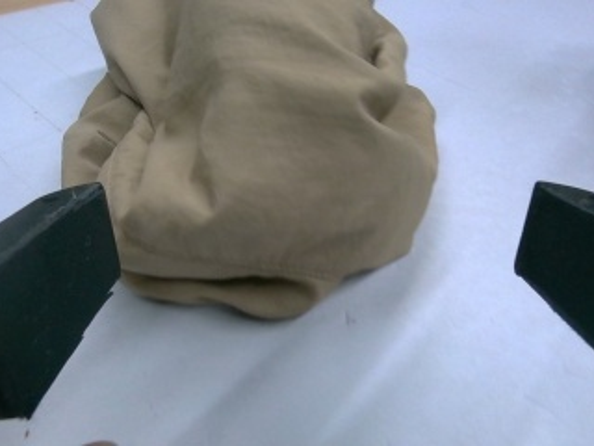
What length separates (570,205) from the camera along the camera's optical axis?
72mm

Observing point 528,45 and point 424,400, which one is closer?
point 424,400

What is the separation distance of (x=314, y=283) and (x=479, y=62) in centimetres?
27.0

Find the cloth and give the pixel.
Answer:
(266, 147)

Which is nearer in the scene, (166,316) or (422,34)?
(166,316)

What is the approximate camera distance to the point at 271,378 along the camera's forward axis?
0.518 ft

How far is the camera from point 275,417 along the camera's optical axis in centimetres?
15.0

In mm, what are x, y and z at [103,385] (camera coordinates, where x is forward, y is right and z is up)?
(148, -72, -60)

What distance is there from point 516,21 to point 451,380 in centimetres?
38.2

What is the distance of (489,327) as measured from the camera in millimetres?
184

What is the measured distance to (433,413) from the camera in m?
0.16

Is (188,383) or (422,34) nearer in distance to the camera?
(188,383)

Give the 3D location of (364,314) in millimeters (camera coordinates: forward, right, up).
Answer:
(180, 30, -41)

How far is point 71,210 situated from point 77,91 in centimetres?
20.9

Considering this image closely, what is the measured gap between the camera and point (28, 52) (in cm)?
25.8

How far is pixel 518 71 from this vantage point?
1.099 feet

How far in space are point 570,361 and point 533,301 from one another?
0.098ft

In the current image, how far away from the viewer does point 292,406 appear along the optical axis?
15.3 centimetres
